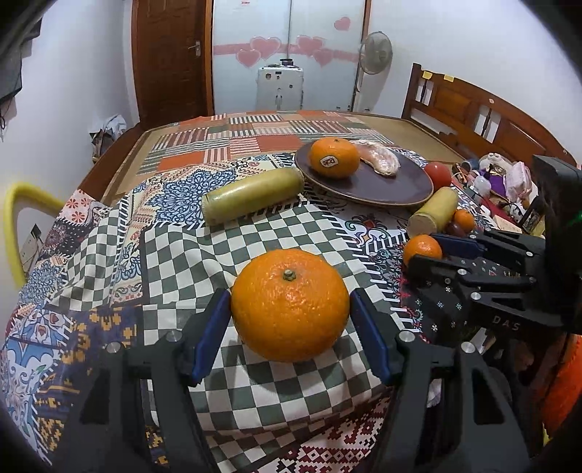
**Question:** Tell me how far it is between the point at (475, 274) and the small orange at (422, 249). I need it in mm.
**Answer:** Around 55 millimeters, point to point.

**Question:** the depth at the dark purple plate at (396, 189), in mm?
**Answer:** 264 millimeters.

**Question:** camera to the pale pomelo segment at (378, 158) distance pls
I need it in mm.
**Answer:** Roughly 302 millimeters from the viewpoint.

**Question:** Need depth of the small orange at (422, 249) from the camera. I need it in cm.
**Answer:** About 16.4 centimeters from the camera.

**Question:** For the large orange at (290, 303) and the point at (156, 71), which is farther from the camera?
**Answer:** Farther: the point at (156, 71)

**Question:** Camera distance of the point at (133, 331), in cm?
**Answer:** Depth: 12.1 centimeters.

